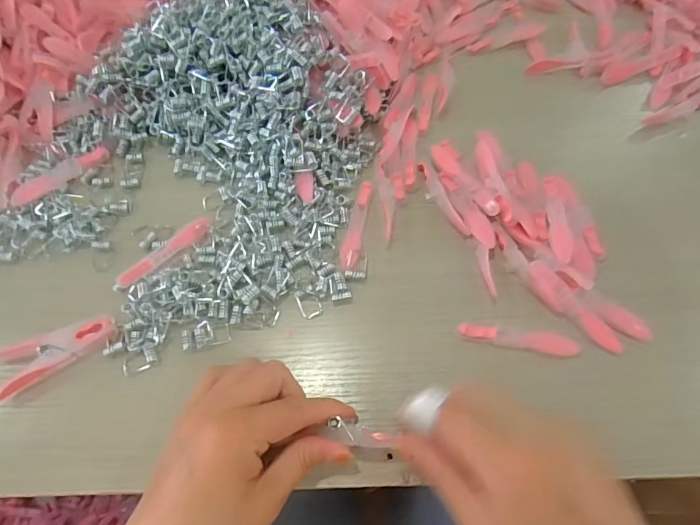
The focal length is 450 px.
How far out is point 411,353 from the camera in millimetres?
307

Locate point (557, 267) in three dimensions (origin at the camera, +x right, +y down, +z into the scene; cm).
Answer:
(14.5, 0.3, 31.4)

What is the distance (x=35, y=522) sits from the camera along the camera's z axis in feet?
2.260

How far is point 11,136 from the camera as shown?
386mm

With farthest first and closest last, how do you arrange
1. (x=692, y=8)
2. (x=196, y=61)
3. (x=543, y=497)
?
1. (x=692, y=8)
2. (x=196, y=61)
3. (x=543, y=497)

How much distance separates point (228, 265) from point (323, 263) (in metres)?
0.068

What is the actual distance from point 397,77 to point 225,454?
0.326 m

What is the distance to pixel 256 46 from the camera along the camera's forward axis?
37.7 centimetres

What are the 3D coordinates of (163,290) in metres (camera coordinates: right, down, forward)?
(-0.131, 0.020, 0.320)

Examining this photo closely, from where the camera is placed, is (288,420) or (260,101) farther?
(260,101)

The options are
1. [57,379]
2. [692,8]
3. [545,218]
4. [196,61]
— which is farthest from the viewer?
[692,8]

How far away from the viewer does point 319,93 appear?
376 millimetres

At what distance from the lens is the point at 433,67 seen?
1.404 ft

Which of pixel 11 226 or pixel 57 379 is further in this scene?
pixel 11 226

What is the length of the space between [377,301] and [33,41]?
38.9 cm

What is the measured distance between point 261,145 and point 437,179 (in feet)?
0.472

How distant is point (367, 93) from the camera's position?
38.8 cm

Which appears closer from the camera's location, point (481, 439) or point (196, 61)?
point (481, 439)

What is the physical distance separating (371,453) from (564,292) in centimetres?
16.6

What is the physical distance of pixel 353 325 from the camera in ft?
1.040

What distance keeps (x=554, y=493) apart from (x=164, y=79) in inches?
15.67

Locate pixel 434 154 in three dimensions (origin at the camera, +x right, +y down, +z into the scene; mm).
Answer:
(71, -90, 377)

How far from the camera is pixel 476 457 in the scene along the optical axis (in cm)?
20.8
